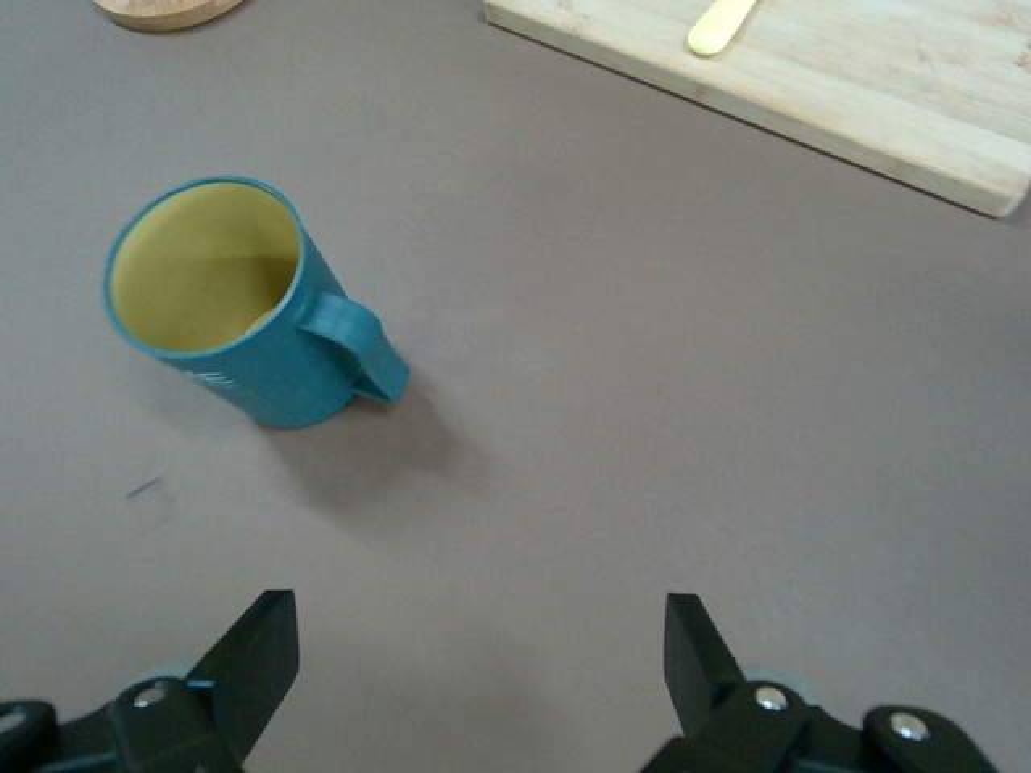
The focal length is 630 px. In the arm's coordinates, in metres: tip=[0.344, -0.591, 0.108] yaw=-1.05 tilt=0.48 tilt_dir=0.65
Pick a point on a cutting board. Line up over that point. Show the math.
Cutting board: at (910, 89)
Going straight down, the gripper lands at: (518, 635)
Error right in the image ≈ 0.225 m
Error up in the image ≈ 0.278 m
Image right, in the arm's axes = (cos(yaw), sin(yaw)) = (cos(-1.05), sin(-1.05)) = (0.498, -0.867)
Image up, in the arm's axes = (-sin(yaw), cos(yaw)) = (0.867, 0.498)
Move = error right × image right + error up × image up = 0.225 × (0.498, -0.867) + 0.278 × (0.867, 0.498) = (0.353, -0.057) m
Goal = tip + move = (0.344, -0.591) + (0.353, -0.057) = (0.697, -0.648) m
Distance to move = √(0.353² + (-0.057)²) = 0.358 m
Lined up already (within 0.02 m)? 0.358 ≥ 0.02, so no
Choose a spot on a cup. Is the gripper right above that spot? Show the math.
Cup: at (219, 285)
Going straight down, the gripper lands at: (518, 635)
Error right in the image ≈ -0.137 m
Error up in the image ≈ 0.158 m
Image right, in the arm's axes = (cos(yaw), sin(yaw)) = (cos(-1.05), sin(-1.05)) = (0.498, -0.867)
Image up, in the arm's axes = (-sin(yaw), cos(yaw)) = (0.867, 0.498)
Move = error right × image right + error up × image up = -0.137 × (0.498, -0.867) + 0.158 × (0.867, 0.498) = (0.069, 0.197) m
Goal = tip + move = (0.344, -0.591) + (0.069, 0.197) = (0.413, -0.394) m
Distance to move = √(0.069² + 0.197²) = 0.209 m
Lined up (within 0.02 m)? 0.209 ≥ 0.02, so no
